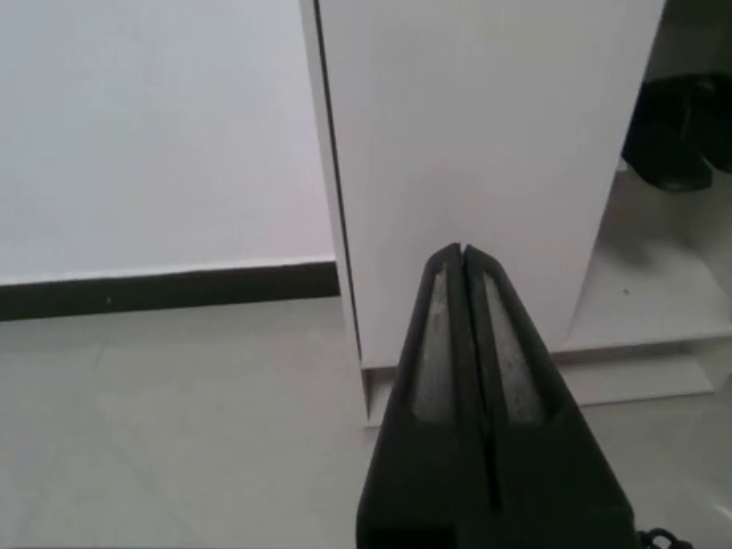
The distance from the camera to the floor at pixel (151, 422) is 28.0 in.
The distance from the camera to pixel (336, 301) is 32.7 in.
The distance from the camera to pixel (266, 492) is 24.7 in.
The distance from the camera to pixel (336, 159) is 15.5 in.
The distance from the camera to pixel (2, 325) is 33.6 in.
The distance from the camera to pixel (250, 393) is 28.6 in.
